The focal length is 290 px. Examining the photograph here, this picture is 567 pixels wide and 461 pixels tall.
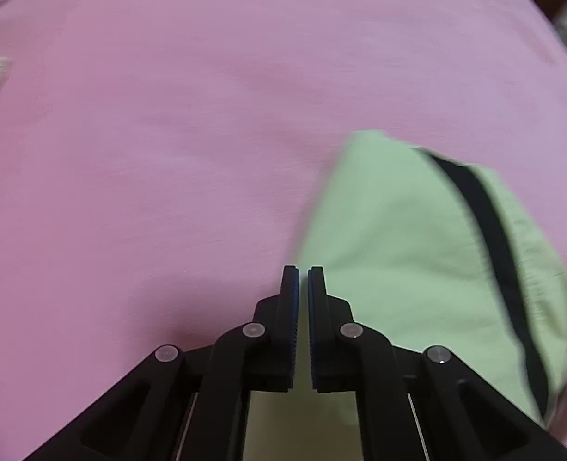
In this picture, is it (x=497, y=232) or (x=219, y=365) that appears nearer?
(x=219, y=365)

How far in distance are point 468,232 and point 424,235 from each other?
0.03 metres

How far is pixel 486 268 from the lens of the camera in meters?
0.13

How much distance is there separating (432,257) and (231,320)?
0.10 m

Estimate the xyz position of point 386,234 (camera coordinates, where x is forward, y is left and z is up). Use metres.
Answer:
(0.126, -0.047, -0.002)

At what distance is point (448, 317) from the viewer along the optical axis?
0.12 metres

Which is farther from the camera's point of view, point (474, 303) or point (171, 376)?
point (474, 303)

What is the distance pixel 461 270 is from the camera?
0.13 m

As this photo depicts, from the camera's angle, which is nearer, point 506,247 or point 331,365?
point 331,365

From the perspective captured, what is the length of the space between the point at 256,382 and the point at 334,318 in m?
0.03

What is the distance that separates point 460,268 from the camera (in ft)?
0.43

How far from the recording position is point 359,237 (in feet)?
0.41

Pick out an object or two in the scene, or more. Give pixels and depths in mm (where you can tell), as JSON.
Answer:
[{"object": "pink bed", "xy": [173, 113]}, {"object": "light green garment", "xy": [404, 252], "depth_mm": 127}]

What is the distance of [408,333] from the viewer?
0.394 feet

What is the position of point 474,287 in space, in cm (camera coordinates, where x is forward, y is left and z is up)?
(12.9, -10.3, -3.4)

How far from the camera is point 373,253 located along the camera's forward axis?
12.5cm

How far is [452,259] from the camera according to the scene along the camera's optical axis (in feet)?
0.42
